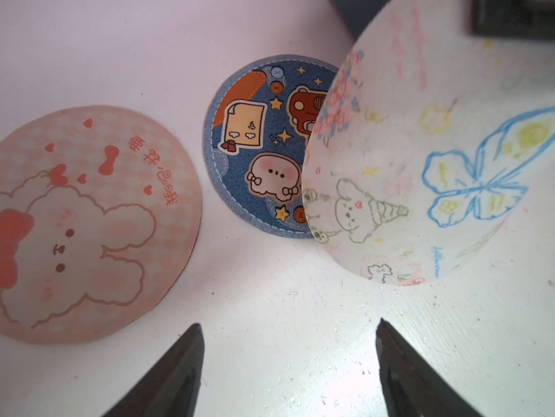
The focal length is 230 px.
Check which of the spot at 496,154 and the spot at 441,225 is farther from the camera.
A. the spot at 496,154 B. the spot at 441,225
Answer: B
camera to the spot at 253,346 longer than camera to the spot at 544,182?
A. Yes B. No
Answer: B
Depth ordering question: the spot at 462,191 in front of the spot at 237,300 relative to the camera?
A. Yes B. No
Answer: A
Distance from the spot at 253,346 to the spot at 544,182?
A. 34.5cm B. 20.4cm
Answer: A
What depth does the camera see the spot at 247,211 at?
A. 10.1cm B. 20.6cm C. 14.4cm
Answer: B
